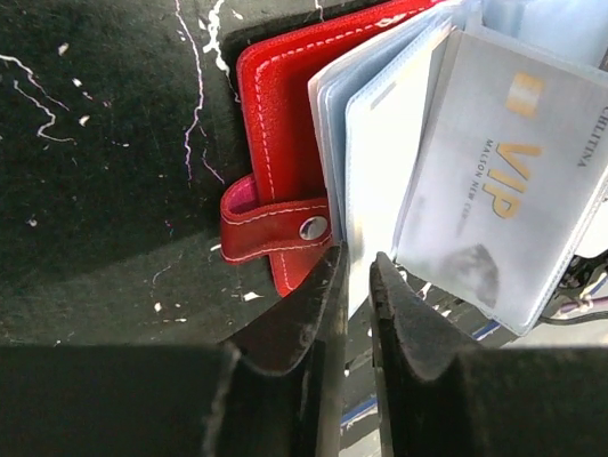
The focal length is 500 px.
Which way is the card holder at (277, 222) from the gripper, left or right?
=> Left
